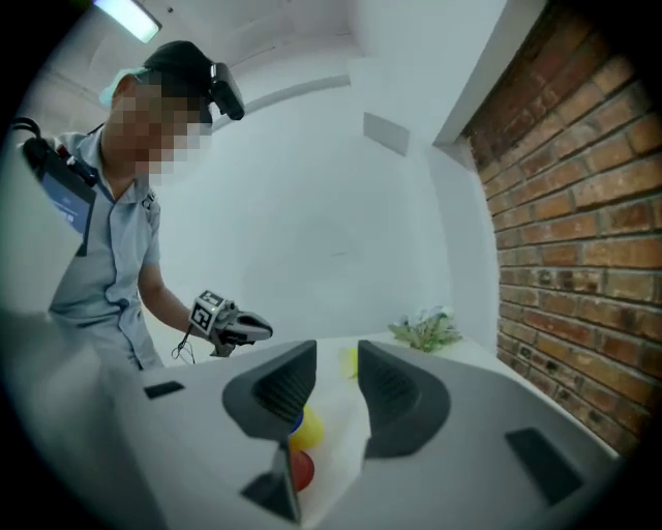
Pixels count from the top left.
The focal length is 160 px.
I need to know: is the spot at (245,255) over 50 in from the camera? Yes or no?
no
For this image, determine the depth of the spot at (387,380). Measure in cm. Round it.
7 cm
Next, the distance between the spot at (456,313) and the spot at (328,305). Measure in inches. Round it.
19 in
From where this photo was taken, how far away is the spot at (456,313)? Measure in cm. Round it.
44 cm
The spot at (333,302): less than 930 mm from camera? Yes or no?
yes
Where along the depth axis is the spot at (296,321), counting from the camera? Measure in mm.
668 mm
